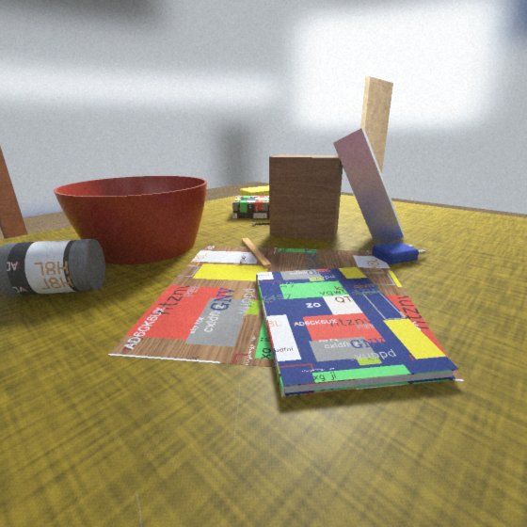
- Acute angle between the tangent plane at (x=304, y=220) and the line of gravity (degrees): 0
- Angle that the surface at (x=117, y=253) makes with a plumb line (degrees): 20
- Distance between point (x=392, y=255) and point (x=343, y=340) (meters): 0.20
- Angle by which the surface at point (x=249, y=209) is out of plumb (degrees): 0
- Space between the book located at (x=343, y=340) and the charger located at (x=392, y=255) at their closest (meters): 0.06
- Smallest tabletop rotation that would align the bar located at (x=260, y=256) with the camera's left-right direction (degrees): 72
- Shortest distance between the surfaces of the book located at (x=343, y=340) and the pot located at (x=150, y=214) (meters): 0.13
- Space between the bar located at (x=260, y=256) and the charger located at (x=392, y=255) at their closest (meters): 0.15
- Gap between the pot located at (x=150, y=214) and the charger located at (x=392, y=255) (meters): 0.25
